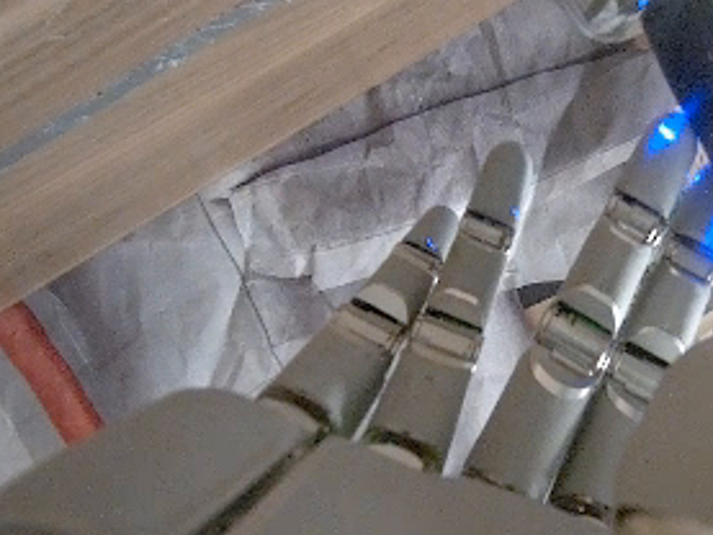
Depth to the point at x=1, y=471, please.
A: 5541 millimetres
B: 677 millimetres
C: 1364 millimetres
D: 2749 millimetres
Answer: B: 677 millimetres
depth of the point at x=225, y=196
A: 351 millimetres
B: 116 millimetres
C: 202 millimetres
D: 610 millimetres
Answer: D: 610 millimetres
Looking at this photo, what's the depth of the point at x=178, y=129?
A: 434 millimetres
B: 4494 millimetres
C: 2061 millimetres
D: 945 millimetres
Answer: A: 434 millimetres
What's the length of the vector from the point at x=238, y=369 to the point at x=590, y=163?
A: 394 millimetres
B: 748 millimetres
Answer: A: 394 millimetres
